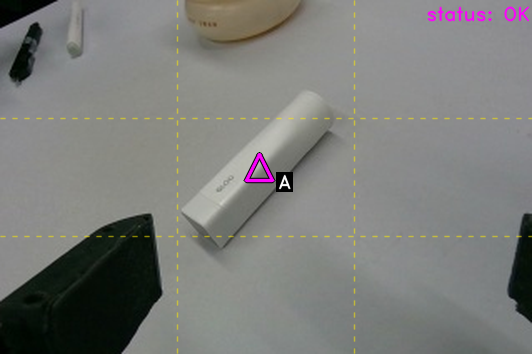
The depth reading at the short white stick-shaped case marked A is 17.4cm.
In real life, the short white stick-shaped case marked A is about 9.0cm long.
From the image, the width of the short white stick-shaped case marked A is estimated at 2.4cm.
